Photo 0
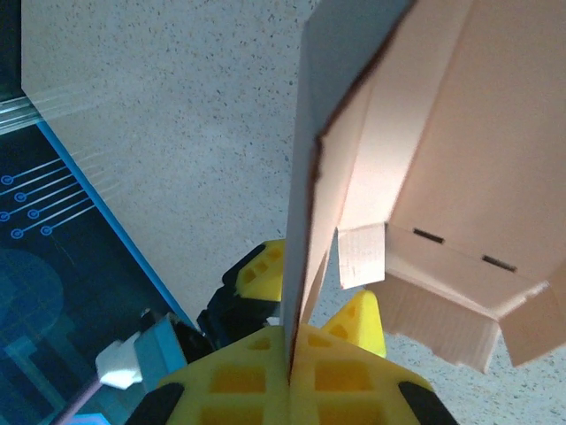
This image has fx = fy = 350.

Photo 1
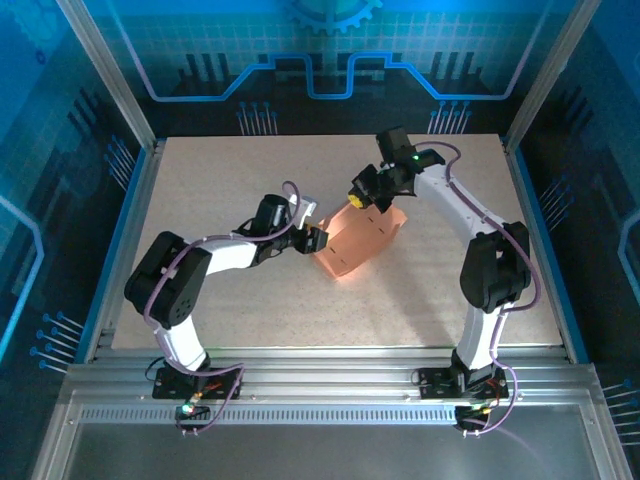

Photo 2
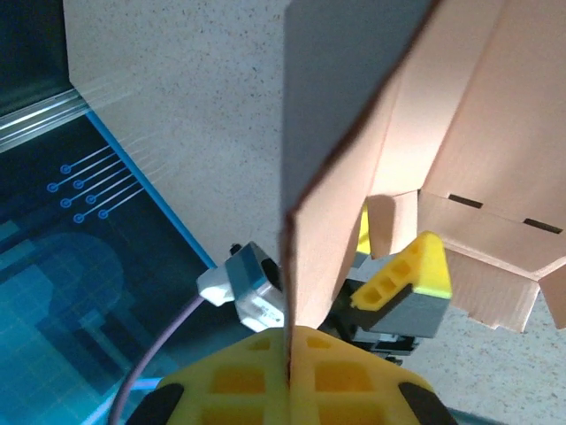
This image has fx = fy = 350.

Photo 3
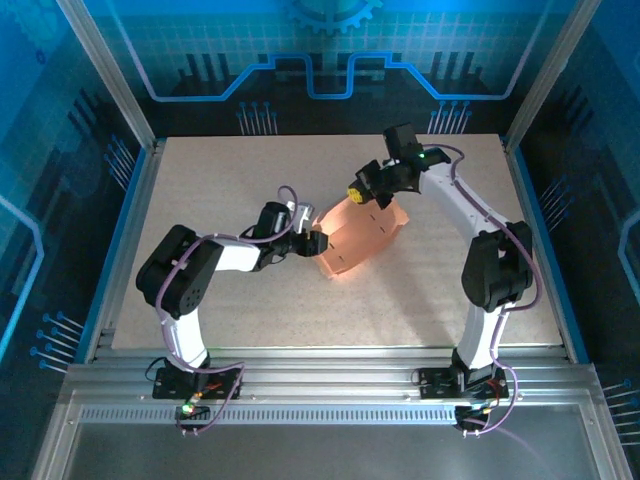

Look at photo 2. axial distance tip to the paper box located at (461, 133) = 0.122 m
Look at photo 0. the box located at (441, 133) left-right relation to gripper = Right
